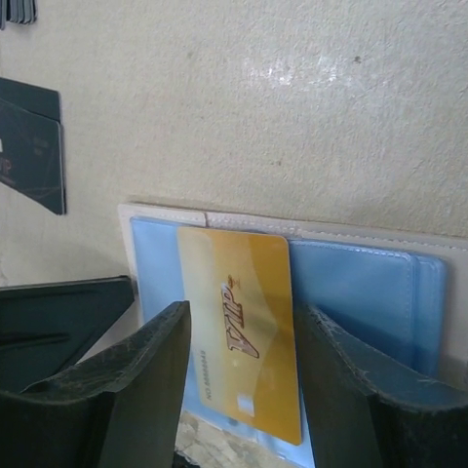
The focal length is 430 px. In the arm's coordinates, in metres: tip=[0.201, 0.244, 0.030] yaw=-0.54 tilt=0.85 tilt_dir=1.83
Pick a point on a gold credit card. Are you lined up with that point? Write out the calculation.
Gold credit card: at (234, 262)
Going straight down, the gripper lands at: (262, 303)
Error right in the image ≈ -0.013 m
Error up in the image ≈ 0.013 m
Image right, in the arm's axes = (cos(yaw), sin(yaw)) = (cos(-0.54), sin(-0.54)) = (0.858, -0.514)
Image up, in the arm's axes = (-sin(yaw), cos(yaw)) = (0.514, 0.858)
Move = error right * image right + error up * image up = -0.013 * (0.858, -0.514) + 0.013 * (0.514, 0.858) = (-0.004, 0.018) m
New position = tip + move = (0.201, 0.244) + (-0.004, 0.018) = (0.197, 0.262) m
Distance to move = sqrt((-0.004)^2 + 0.018^2) = 0.018 m
Lined up (within 0.02 m)? 0.018 < 0.02, so yes
